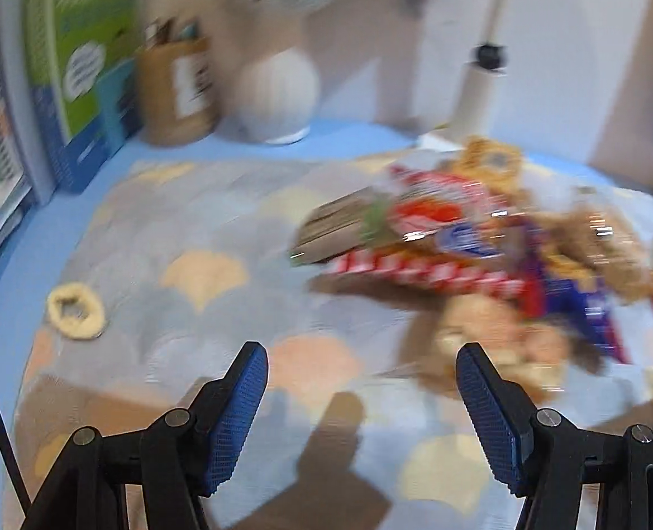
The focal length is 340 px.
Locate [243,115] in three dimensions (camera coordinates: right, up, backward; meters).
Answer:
(-0.094, 0.162, -0.344)

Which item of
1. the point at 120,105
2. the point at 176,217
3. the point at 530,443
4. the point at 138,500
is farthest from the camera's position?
the point at 120,105

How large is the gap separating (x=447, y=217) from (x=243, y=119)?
0.882 ft

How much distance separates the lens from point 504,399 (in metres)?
0.075

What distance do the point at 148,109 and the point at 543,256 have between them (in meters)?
0.407

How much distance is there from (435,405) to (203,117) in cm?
37.6

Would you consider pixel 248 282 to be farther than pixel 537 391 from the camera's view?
Yes

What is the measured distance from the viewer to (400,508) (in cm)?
12.6

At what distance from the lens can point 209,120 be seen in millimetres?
374

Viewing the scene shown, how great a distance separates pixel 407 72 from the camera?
1.225 feet

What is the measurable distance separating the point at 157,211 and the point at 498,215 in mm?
258

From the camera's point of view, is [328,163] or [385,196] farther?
[328,163]

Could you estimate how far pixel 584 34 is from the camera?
28.4 centimetres

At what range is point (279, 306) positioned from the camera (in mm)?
203

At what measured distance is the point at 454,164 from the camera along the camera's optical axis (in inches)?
9.97

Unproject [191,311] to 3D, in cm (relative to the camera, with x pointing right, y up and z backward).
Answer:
(-8.2, -2.8, -19.5)

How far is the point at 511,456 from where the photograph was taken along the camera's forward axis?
0.199ft

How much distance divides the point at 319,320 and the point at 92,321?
0.139 meters

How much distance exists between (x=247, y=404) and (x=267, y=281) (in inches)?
4.97

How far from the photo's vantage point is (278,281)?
21.6 cm

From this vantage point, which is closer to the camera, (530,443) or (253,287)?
(530,443)

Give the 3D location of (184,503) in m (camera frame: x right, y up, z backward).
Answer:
(-0.028, -0.044, -0.049)

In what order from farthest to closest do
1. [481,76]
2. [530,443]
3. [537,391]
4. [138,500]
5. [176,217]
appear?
[481,76], [176,217], [537,391], [138,500], [530,443]
